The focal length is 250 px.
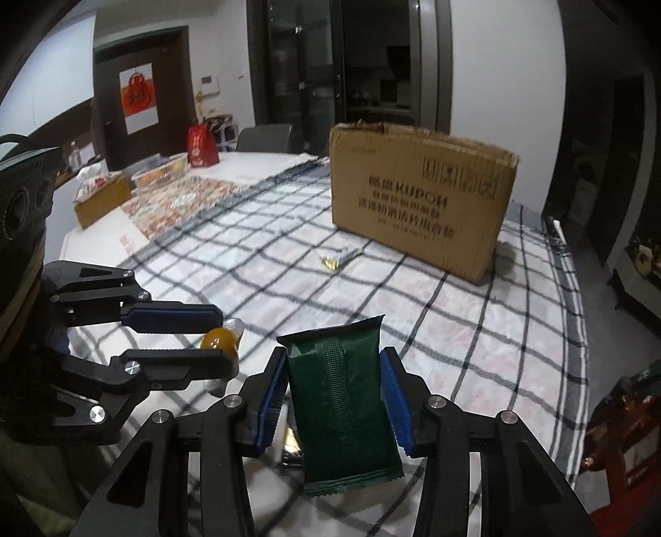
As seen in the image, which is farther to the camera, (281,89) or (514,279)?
(281,89)

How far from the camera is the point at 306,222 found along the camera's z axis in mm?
411

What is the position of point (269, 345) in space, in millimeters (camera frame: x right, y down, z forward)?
(-61, 58, 233)

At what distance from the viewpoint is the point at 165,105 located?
151.5 centimetres

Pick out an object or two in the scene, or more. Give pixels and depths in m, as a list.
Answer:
- dark green snack packet (341,409): 0.108 m

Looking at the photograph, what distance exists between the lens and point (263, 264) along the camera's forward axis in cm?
33.0

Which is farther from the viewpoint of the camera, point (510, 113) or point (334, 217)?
point (510, 113)

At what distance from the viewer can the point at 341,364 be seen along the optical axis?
115mm

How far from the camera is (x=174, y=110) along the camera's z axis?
5.274 feet

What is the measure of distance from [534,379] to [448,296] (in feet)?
0.451

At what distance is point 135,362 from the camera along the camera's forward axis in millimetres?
80

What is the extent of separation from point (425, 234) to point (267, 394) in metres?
0.266

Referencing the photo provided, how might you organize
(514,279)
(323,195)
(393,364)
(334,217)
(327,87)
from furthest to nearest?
(327,87) > (323,195) > (334,217) > (514,279) > (393,364)

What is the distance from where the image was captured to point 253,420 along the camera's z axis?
0.071m

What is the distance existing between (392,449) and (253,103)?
2325mm

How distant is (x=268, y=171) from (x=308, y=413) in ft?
2.381

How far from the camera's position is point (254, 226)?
0.413 meters

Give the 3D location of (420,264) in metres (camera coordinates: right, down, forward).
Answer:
(0.112, -0.026, 0.317)
